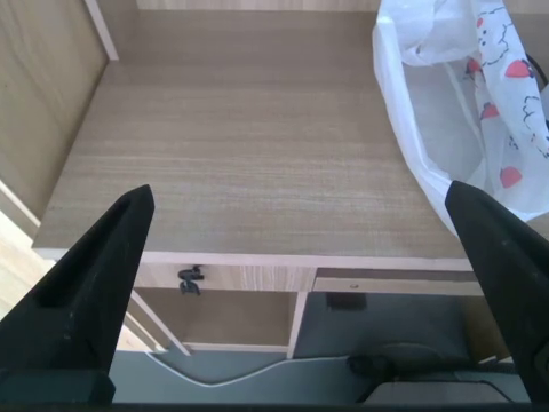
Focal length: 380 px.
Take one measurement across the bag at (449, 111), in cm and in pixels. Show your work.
Real span: about 15.9 cm
Opposite edges: (394, 130), (536, 84)
Span in the image = sqrt((536 - 394)^2 + (130 - 84)^2) = 149 px
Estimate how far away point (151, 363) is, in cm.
105.8
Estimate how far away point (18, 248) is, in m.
0.491
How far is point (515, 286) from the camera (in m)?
0.091
